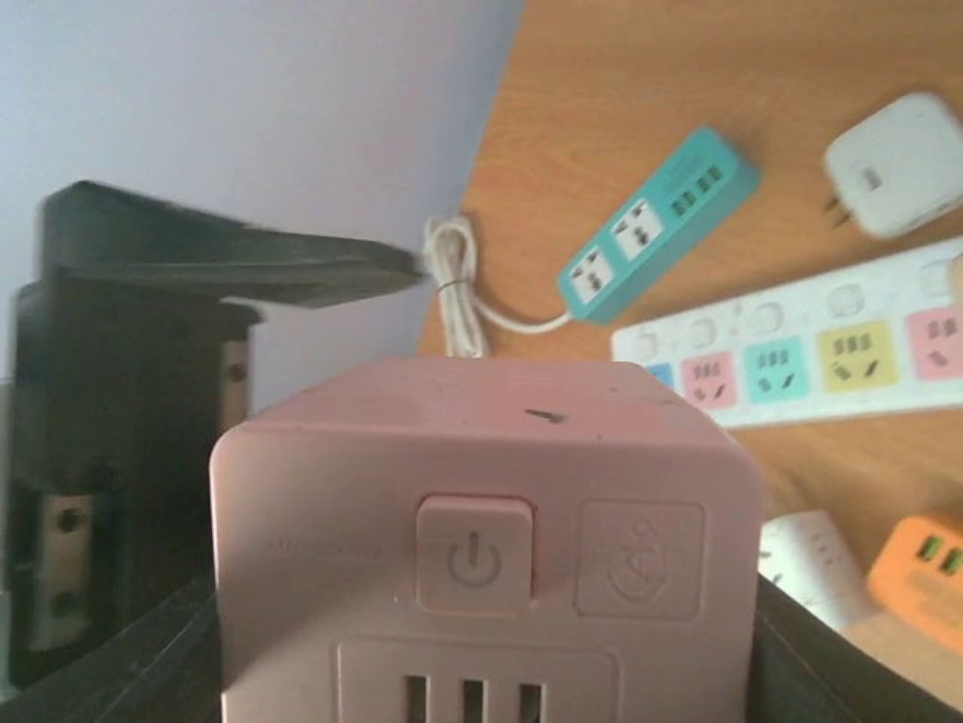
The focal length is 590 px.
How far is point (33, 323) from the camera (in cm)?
13.6
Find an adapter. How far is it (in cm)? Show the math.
Position in the image: (503, 541)
Edge pixels: (215, 540), (757, 540)
Apparent size = 757 − 215 = 542 px
Real size ≈ 5.8 cm
Distance from the camera = focal length × real size / apparent size = 590 × 5.8 / 542 = 6.3 cm
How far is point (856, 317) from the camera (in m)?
0.307
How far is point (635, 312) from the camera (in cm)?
45.1
